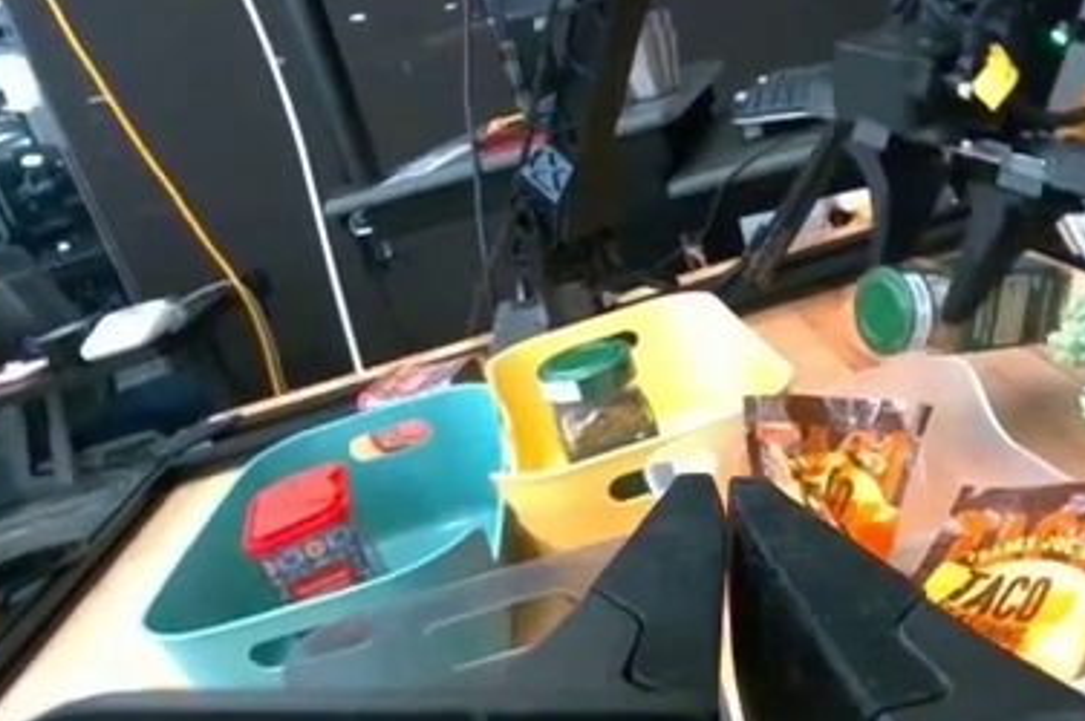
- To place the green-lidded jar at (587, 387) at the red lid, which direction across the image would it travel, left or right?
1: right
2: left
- 2
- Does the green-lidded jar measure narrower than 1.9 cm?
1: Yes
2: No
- 2
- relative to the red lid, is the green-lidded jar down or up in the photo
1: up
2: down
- 1
